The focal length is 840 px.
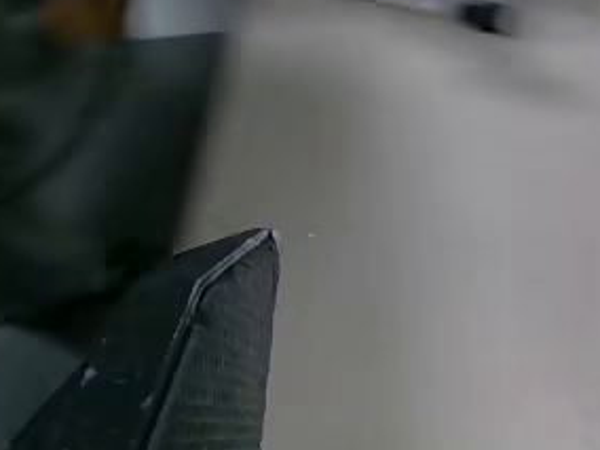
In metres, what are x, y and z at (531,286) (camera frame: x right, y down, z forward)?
(0.075, 0.020, 0.268)

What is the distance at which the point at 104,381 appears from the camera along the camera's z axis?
0.070 metres

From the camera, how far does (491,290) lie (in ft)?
0.883

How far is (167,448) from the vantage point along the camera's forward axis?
6.7 cm

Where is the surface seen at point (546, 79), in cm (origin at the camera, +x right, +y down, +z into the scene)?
(10.9, -6.5, 36.2)

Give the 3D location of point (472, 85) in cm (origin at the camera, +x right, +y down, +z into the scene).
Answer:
(7.6, -6.2, 36.5)

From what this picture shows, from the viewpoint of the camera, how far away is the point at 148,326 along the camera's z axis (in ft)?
0.247

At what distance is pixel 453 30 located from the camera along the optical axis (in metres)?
0.405

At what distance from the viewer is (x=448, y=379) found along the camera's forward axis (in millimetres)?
244

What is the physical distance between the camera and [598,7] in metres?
0.410

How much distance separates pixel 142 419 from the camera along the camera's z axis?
6.6cm

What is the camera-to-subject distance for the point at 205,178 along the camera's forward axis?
0.338m

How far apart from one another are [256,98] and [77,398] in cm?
31.7
